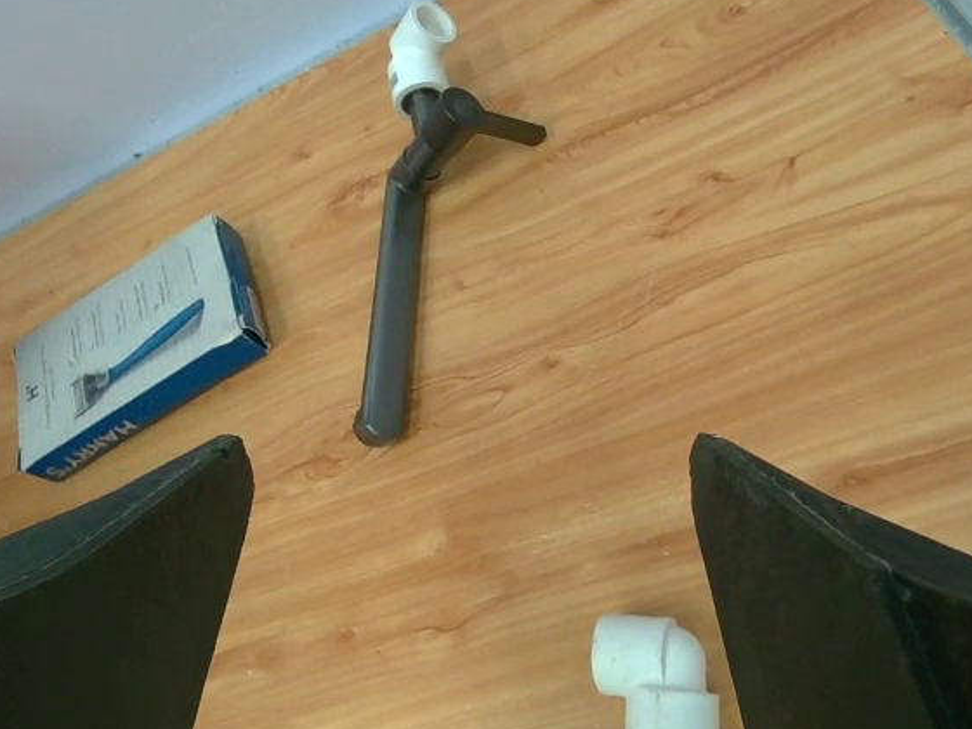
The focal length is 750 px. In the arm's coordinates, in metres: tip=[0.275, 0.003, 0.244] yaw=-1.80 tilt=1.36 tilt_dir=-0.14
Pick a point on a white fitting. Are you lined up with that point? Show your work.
White fitting: at (648, 662)
Going straight down, the gripper lands at: (654, 608)
Error right in the image ≈ 0.001 m
Error up in the image ≈ -0.025 m
Image right, in the arm's axes = (cos(yaw), sin(yaw)) = (cos(-1.80), sin(-1.80)) = (-0.227, -0.974)
Image up, in the arm's axes = (-sin(yaw), cos(yaw)) = (0.974, -0.227)
Move = error right · image right + error up · image up = 0.001 · (-0.227, -0.974) + (-0.025) · (0.974, -0.227) = (-0.025, 0.005) m
Target = tip + move = (0.275, 0.003) + (-0.025, 0.005) = (0.250, 0.008) m
Distance to move = √((-0.025)² + 0.005²) = 0.025 m
Lined up (within 0.02 m)? 0.025 ≥ 0.02, so no
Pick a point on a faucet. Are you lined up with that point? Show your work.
Faucet: at (443, 110)
Going straight down, the gripper lands at: (654, 608)
Error right in the image ≈ -0.079 m
Error up in the image ≈ 0.273 m
Image right, in the arm's axes = (cos(yaw), sin(yaw)) = (cos(-1.80), sin(-1.80)) = (-0.227, -0.974)
Image up, in the arm's axes = (-sin(yaw), cos(yaw)) = (0.974, -0.227)
Move = error right · image right + error up · image up = -0.079 · (-0.227, -0.974) + 0.273 · (0.974, -0.227) = (0.284, 0.015) m
Target = tip + move = (0.275, 0.003) + (0.284, 0.015) = (0.559, 0.018) m
Distance to move = √(0.284² + 0.015²) = 0.284 m
Lined up (within 0.02 m)? 0.284 ≥ 0.02, so no
